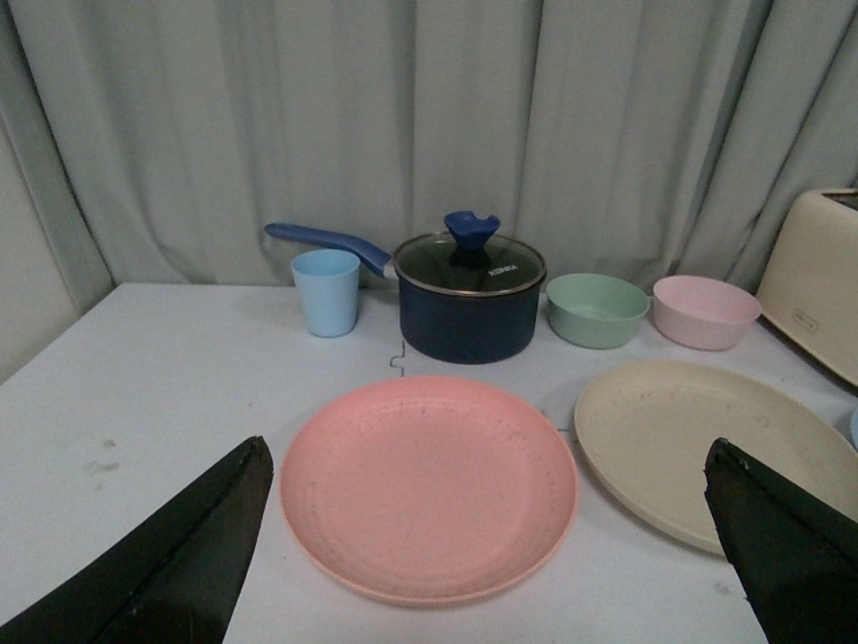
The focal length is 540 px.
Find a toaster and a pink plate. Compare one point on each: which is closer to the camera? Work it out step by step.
Toaster: pixel (809, 287), depth ≈ 59.5 cm
Pink plate: pixel (431, 486), depth ≈ 42.9 cm
Depths: 42.9 < 59.5
Closer: pink plate
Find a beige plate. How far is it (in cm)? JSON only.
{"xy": [650, 416], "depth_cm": 50.3}
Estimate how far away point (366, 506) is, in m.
0.410
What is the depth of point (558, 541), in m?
0.352
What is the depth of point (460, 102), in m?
0.574
